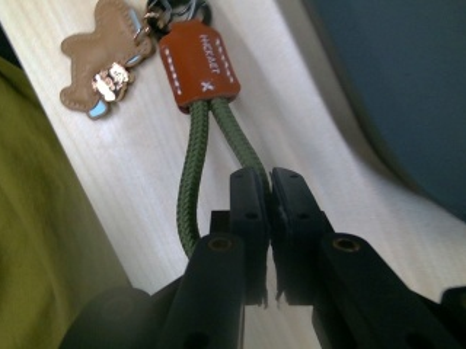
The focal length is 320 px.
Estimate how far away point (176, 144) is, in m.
0.152
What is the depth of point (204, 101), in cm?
11.1
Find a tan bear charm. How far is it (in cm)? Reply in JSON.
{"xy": [108, 50], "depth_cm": 14.7}
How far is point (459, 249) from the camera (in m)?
0.138
